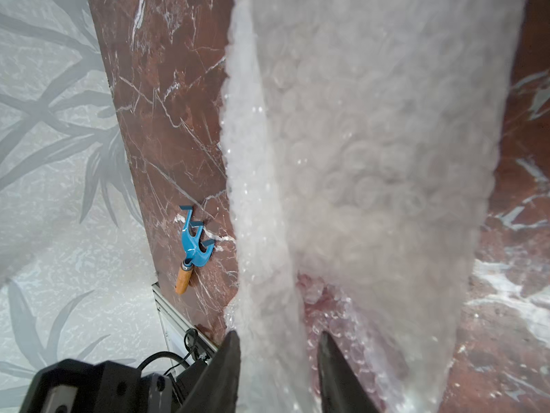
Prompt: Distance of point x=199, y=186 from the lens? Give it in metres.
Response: About 0.328 metres from the camera.

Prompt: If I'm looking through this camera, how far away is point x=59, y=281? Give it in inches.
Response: Roughly 20.5 inches.

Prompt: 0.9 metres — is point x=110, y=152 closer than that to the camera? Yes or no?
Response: Yes.

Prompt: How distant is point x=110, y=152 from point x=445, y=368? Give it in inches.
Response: About 26.9 inches, straight-line.

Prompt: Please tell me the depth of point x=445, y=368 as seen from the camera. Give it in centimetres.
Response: 15.3 centimetres from the camera.

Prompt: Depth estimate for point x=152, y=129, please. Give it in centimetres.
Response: The depth is 38.8 centimetres.

